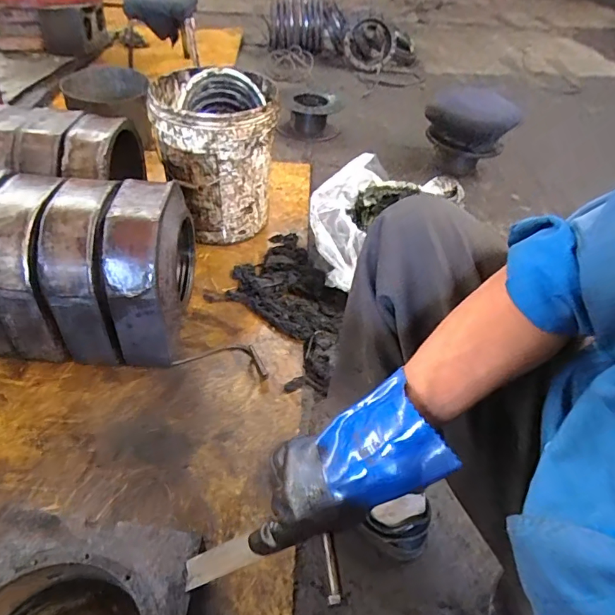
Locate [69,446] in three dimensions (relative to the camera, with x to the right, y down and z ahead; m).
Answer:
(-0.423, 0.247, 0.750)

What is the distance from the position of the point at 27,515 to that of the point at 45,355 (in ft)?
1.278

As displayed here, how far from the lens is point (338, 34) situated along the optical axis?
2564 mm

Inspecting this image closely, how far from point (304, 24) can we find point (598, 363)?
256.4 centimetres

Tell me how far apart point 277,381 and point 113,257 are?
39.3 cm

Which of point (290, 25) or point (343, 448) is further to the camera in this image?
point (290, 25)

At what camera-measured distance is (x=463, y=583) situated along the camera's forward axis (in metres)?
0.671

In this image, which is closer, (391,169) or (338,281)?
(338,281)

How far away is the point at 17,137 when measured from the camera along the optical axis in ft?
3.128

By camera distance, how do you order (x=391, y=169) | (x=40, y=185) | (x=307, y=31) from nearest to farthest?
(x=40, y=185) → (x=391, y=169) → (x=307, y=31)

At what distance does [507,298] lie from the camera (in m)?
0.416

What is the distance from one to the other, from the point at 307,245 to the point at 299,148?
67.2 cm

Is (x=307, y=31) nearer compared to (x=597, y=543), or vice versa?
(x=597, y=543)

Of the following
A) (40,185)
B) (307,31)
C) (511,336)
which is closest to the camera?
(511,336)

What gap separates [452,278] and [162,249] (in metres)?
0.497

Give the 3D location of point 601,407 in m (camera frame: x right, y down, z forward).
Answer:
(0.235, 0.082, 0.374)

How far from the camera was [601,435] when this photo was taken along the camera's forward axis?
35.5 centimetres

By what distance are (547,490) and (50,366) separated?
0.878 meters

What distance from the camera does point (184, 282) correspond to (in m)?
0.967

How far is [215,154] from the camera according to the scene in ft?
3.445

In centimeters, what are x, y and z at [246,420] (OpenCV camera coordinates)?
(-11.8, 21.7, 83.9)

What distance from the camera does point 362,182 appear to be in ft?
3.920

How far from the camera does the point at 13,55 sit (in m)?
2.114
